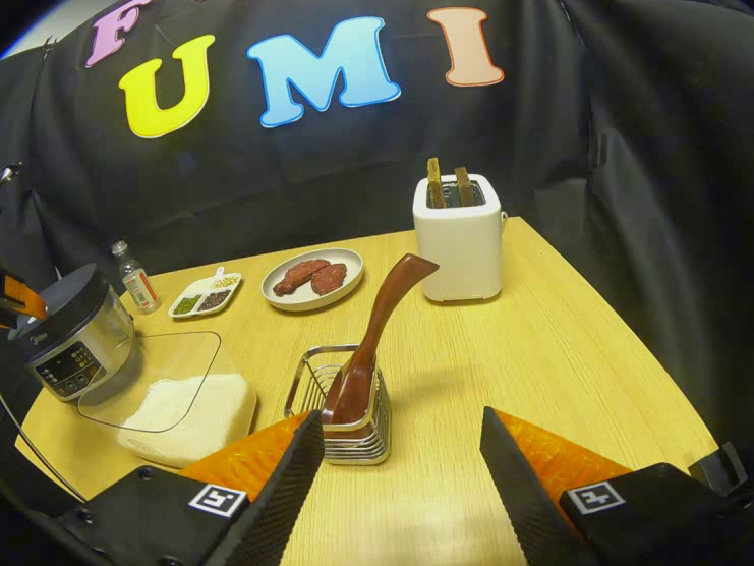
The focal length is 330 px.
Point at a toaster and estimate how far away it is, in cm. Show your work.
Position in the image: (460, 235)
Edges: (417, 240), (500, 235)
Size in the image = sqrt((500 - 417)**2 + (240 - 235)**2) = 83 px
Physical size ~ 11.5 cm
Depth = focal length * physical size / size in the image = 330 * 11.5 / 83 = 45.7 cm
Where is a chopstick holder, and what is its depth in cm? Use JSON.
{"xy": [360, 448], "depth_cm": 25.3}
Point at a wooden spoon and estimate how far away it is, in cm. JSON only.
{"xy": [377, 335], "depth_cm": 27.4}
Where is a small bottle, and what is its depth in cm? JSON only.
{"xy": [134, 281], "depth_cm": 57.7}
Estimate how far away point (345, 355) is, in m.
0.43
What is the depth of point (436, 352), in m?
0.41
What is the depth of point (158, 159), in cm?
66.0
